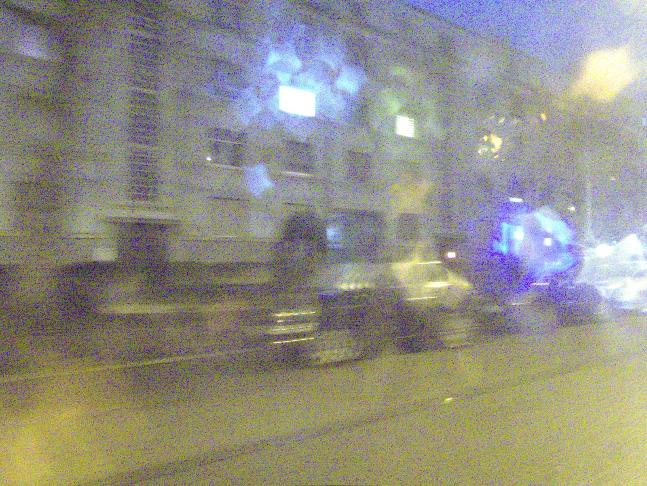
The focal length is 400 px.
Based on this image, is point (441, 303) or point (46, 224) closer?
point (441, 303)

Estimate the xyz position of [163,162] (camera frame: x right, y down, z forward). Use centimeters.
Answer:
(-676, -328, 1706)

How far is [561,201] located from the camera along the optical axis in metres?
31.3

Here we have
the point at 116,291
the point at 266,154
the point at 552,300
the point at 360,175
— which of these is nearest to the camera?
the point at 552,300

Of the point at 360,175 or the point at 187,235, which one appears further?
the point at 360,175

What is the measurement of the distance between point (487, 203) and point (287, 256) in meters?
18.6

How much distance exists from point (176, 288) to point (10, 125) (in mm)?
9634

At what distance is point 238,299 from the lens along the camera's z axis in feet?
35.5

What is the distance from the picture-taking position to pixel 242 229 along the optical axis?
18480 mm

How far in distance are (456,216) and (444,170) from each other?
301cm

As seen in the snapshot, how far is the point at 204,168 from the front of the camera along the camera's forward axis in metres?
17.6

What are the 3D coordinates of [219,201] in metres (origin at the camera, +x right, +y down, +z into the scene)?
(-4.68, -1.81, 18.15)

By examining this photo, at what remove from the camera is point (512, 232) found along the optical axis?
94.1 feet

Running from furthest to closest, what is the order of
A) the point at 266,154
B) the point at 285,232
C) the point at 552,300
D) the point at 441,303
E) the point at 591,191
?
1. the point at 591,191
2. the point at 266,154
3. the point at 285,232
4. the point at 552,300
5. the point at 441,303

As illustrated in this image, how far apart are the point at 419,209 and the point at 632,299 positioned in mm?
14312

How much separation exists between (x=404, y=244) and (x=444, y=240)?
4084 millimetres

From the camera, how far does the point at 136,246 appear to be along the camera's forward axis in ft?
55.2

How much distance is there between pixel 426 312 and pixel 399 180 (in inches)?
710

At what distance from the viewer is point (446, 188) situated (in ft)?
84.4

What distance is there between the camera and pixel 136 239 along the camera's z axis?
16.8 metres

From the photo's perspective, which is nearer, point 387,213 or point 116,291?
point 116,291

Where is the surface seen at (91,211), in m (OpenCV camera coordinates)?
(-8.88, -1.17, 15.54)

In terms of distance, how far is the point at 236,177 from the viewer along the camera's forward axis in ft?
60.3
